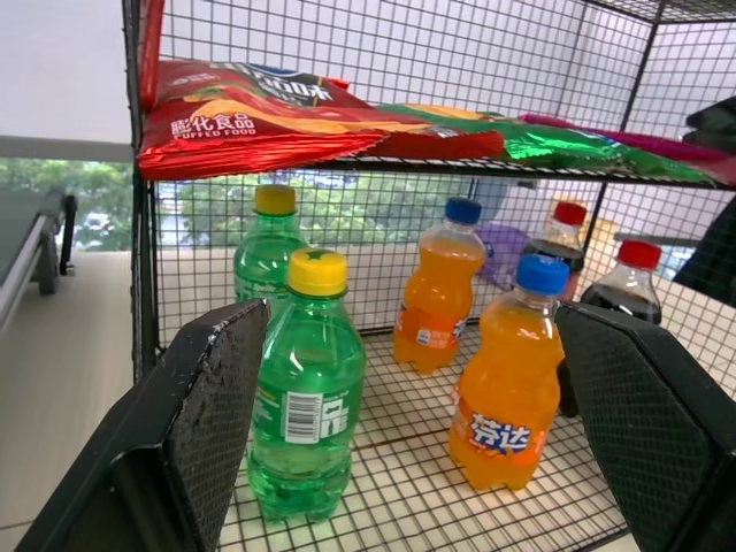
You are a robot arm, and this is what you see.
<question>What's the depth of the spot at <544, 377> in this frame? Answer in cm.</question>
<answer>~26.4 cm</answer>
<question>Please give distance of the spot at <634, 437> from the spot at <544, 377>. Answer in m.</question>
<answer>~0.204 m</answer>
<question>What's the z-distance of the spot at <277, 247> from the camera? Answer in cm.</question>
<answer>~32.4 cm</answer>
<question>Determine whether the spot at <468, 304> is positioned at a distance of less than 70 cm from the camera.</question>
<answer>yes</answer>
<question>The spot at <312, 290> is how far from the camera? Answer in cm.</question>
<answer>~21.4 cm</answer>
